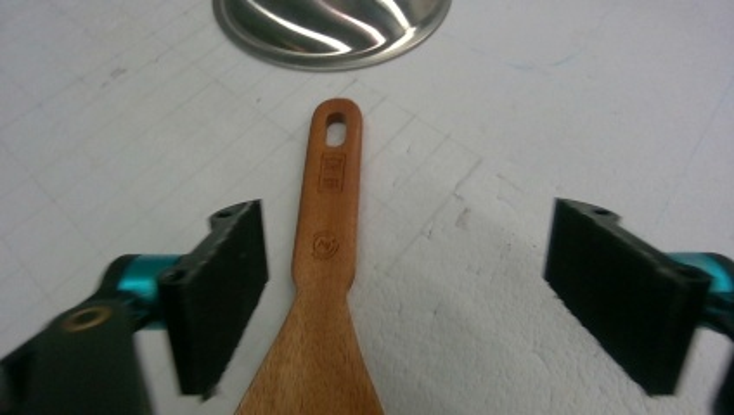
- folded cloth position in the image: Not in this picture.
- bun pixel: Not found.
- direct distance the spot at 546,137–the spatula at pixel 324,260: 12 centimetres.
